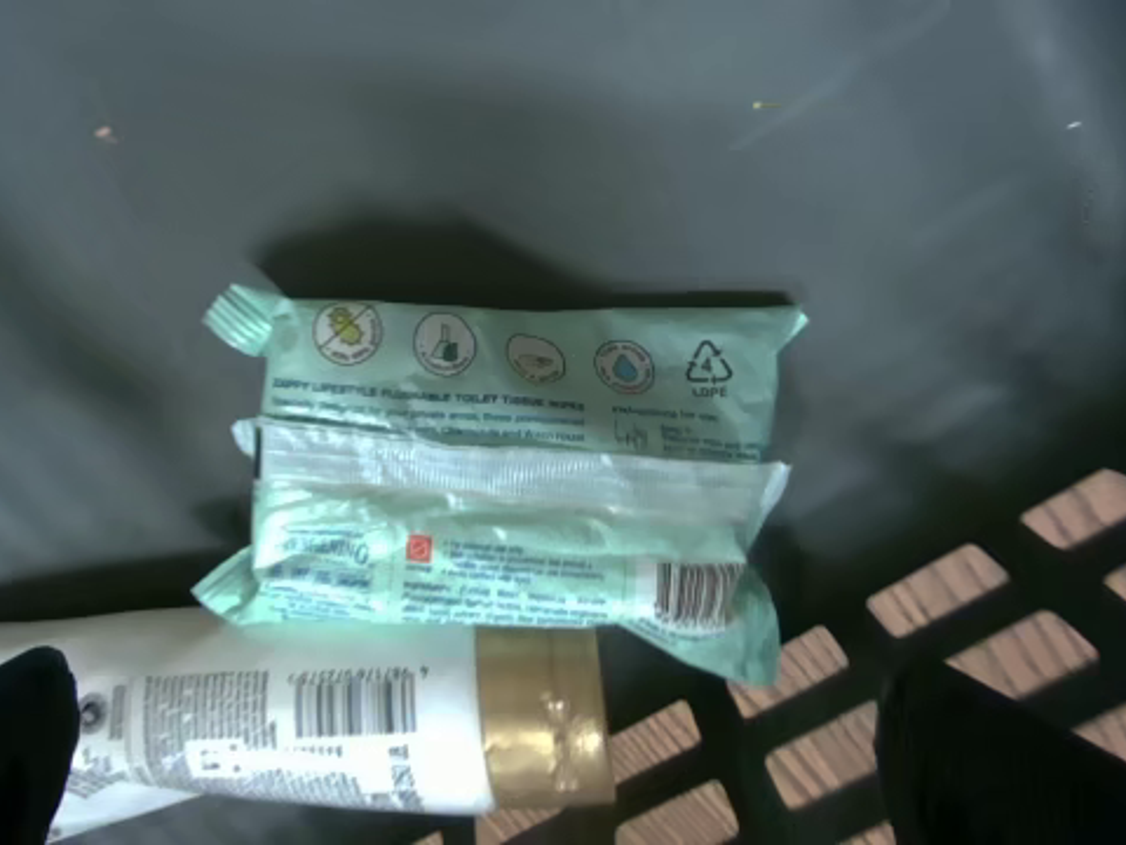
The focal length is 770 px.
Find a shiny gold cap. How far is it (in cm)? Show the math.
Pixel: (538, 665)
Edge pixels: (484, 721), (603, 710)
Size in the image = sqrt((603 - 484)**2 + (721 - 710)**2) = 120 px
True size ~ 2.4 cm
Depth = focal length * true size / size in the image = 770 * 2.4 / 120 = 15.4 cm
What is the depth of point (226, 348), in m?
0.176
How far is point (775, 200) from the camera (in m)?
0.164
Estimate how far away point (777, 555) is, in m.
0.186
